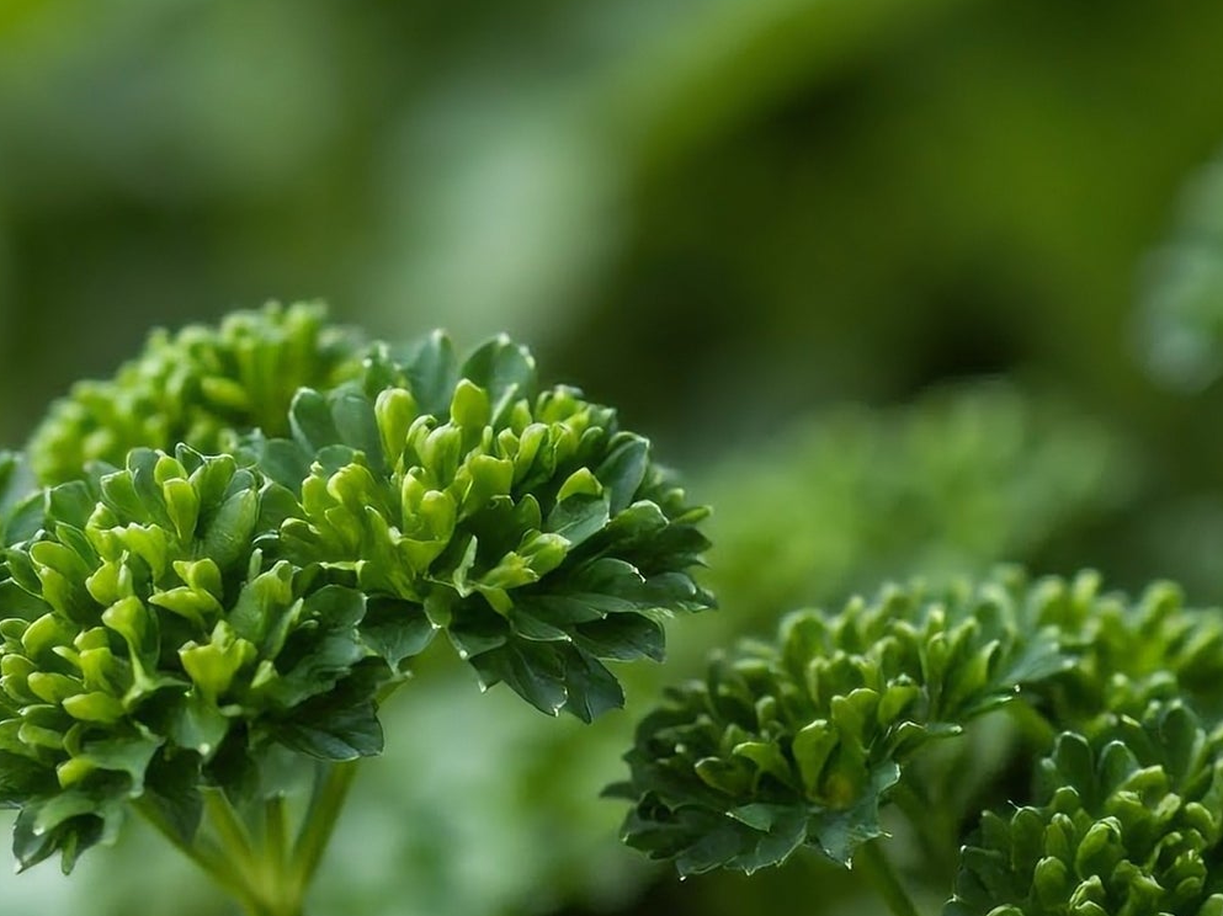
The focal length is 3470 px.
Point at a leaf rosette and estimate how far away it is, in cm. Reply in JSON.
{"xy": [822, 724], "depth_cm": 16.7}
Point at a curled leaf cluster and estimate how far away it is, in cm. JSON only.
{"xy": [213, 579], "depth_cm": 16.4}
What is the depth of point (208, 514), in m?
0.167
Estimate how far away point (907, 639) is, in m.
0.174
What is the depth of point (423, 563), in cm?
16.5
